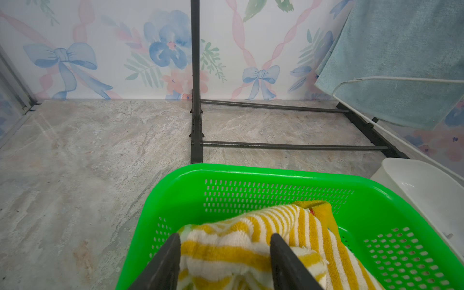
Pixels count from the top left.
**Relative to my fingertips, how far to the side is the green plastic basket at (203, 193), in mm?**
left by 38 mm

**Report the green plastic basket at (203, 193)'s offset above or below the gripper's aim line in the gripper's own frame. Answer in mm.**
down by 82 mm

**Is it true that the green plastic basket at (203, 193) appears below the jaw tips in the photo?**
no

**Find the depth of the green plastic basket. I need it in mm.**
roughly 246 mm

